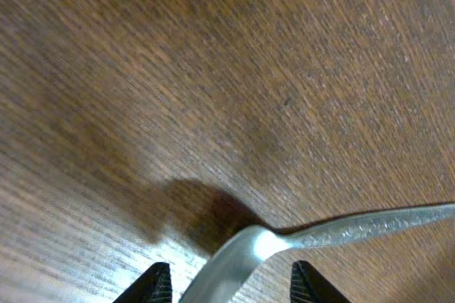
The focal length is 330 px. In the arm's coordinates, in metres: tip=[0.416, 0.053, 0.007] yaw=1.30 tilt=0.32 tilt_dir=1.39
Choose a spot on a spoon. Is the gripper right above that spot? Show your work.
Spoon: at (256, 243)
Going straight down, the gripper lands at: (215, 246)
Error right in the picture ≈ 0.014 m
Error up in the picture ≈ -0.001 m
Picture right, in the arm's axes = (cos(yaw), sin(yaw)) = (cos(1.30), sin(1.30)) = (0.267, 0.964)
Picture up, in the arm's axes = (-sin(yaw), cos(yaw)) = (-0.964, 0.267)
Move = error right × picture right + error up × picture up = 0.014 × (0.267, 0.964) + (-0.001) × (-0.964, 0.267) = (0.005, 0.013) m
Target = tip + move = (0.416, 0.053) + (0.005, 0.013) = (0.421, 0.066) m
Distance to move = √(0.005² + 0.013²) = 0.014 m
Lined up (within 0.02 m)? 0.014 < 0.02, so yes
